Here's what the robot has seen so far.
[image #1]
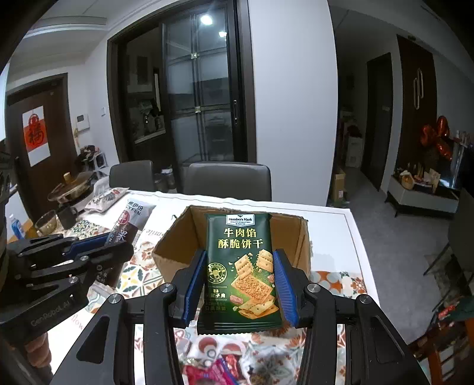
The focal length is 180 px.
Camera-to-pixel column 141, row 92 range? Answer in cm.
209.1 cm

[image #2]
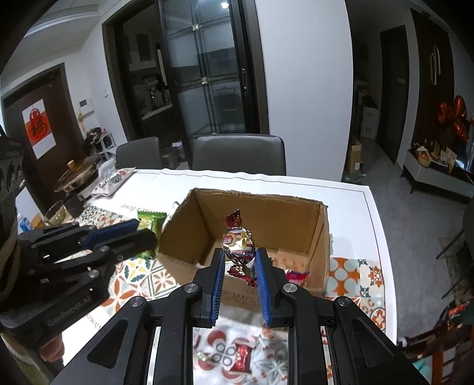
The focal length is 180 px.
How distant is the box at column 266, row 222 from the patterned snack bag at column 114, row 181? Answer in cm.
71.3 cm

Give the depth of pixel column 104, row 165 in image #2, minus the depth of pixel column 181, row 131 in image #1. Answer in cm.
-86.1 cm

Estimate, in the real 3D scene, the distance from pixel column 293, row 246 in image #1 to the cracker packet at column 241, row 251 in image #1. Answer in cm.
26.0 cm

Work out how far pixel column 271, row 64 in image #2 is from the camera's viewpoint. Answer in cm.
91.9 cm

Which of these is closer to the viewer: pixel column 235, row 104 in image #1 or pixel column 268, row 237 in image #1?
pixel column 268, row 237 in image #1

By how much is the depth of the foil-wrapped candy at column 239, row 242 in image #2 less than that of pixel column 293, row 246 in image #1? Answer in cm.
22.8 cm

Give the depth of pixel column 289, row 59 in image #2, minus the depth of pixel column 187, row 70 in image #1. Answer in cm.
-34.8 cm

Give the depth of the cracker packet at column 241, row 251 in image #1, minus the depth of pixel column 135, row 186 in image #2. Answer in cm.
-56.9 cm

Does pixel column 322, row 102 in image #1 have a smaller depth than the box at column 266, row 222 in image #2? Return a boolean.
false

